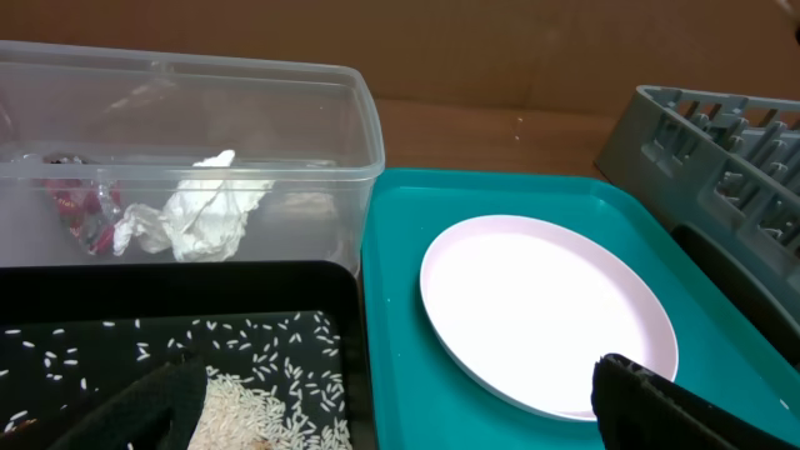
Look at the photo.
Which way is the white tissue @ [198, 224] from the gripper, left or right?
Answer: left
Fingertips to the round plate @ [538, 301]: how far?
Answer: around 25.2 centimetres
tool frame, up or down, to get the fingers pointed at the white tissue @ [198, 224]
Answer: down
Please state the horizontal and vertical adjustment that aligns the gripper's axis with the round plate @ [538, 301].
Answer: 10.8 centimetres to the right and 12.3 centimetres down
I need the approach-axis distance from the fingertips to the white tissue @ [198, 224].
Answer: around 16.0 centimetres
